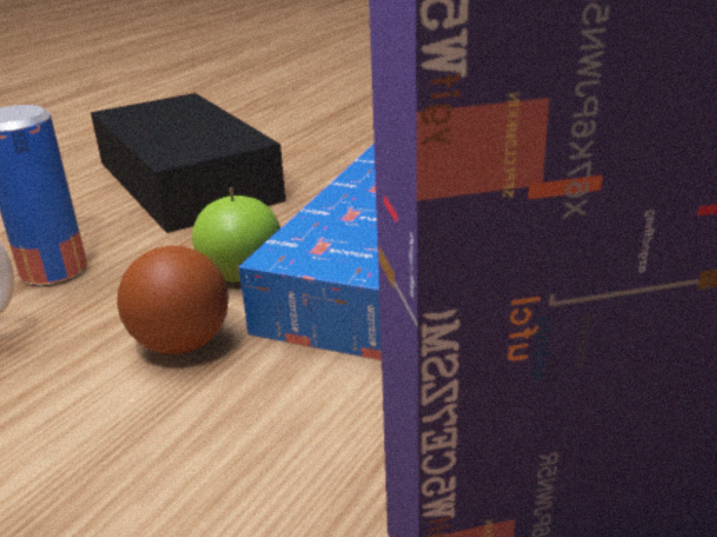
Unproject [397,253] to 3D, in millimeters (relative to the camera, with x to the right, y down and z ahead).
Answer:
(13, -5, 265)

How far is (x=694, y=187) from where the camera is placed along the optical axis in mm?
249

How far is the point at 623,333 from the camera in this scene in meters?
0.272

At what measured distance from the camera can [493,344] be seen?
0.261 meters

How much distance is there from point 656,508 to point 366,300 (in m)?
0.218

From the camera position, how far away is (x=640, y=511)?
0.320 meters

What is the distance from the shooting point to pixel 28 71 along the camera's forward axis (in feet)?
4.144

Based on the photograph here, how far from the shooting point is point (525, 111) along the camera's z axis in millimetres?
224

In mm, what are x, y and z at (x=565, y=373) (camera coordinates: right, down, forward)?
(75, 38, 274)

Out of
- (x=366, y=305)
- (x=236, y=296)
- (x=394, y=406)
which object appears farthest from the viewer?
(x=236, y=296)

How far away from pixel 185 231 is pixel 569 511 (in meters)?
0.472

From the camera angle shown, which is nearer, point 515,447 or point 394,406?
point 515,447

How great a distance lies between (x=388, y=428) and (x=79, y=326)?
12.39 inches

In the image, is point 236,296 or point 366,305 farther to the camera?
point 236,296

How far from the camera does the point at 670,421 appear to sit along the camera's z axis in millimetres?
298

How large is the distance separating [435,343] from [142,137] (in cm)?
56.3

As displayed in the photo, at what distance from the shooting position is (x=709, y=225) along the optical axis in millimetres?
258
